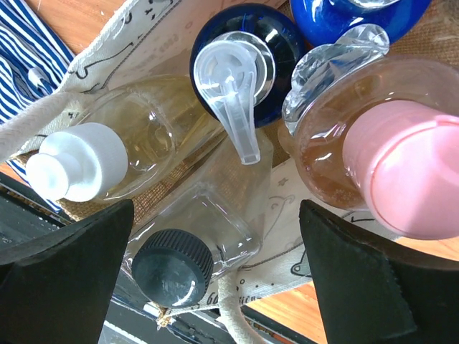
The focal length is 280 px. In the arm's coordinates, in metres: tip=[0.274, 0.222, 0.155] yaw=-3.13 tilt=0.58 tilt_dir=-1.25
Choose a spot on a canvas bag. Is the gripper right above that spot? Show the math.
Canvas bag: pixel (126, 53)
Going straight down, the gripper lands at: (215, 206)
Gap right in the picture ≈ -0.040 m
Gap up in the picture ≈ 0.076 m
Picture right, in the arm's axes = (cos(yaw), sin(yaw)) = (cos(-3.13), sin(-3.13)) = (-1.000, -0.012)
Picture up, in the arm's axes = (-sin(yaw), cos(yaw)) = (0.012, -1.000)
Move = gap right × picture right + gap up × picture up = -0.040 × (-1.000, -0.012) + 0.076 × (0.012, -1.000) = (0.041, -0.076) m
Goal = tip + move = (0.274, 0.222) + (0.041, -0.076) = (0.315, 0.146) m
Distance to move = √(0.041² + (-0.076)²) = 0.086 m
Lined up (within 0.02 m)? 0.086 ≥ 0.02, so no
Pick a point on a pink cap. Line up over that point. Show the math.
Pink cap: pixel (400, 148)
Going straight down, the gripper lands at: (215, 206)
Gap right in the picture ≈ 0.059 m
Gap up in the picture ≈ 0.050 m
Picture right, in the arm's axes = (cos(yaw), sin(yaw)) = (cos(-3.13), sin(-3.13)) = (-1.000, -0.012)
Picture up, in the arm's axes = (-sin(yaw), cos(yaw)) = (0.012, -1.000)
Move = gap right × picture right + gap up × picture up = 0.059 × (-1.000, -0.012) + 0.050 × (0.012, -1.000) = (-0.058, -0.051) m
Goal = tip + move = (0.274, 0.222) + (-0.058, -0.051) = (0.216, 0.171) m
Distance to move = √((-0.058)² + (-0.051)²) = 0.077 m
Already lined up (within 0.02 m)? 0.077 ≥ 0.02, so no
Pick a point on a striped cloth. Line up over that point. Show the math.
Striped cloth: pixel (36, 59)
Going straight down, the gripper lands at: (215, 206)
Gap right in the picture ≈ -0.219 m
Gap up in the picture ≈ 0.085 m
Picture right, in the arm's axes = (cos(yaw), sin(yaw)) = (cos(-3.13), sin(-3.13)) = (-1.000, -0.012)
Picture up, in the arm's axes = (-sin(yaw), cos(yaw)) = (0.012, -1.000)
Move = gap right × picture right + gap up × picture up = -0.219 × (-1.000, -0.012) + 0.085 × (0.012, -1.000) = (0.220, -0.082) m
Goal = tip + move = (0.274, 0.222) + (0.220, -0.082) = (0.494, 0.140) m
Distance to move = √(0.220² + (-0.082)²) = 0.235 m
Already lined up (within 0.02 m)? 0.235 ≥ 0.02, so no
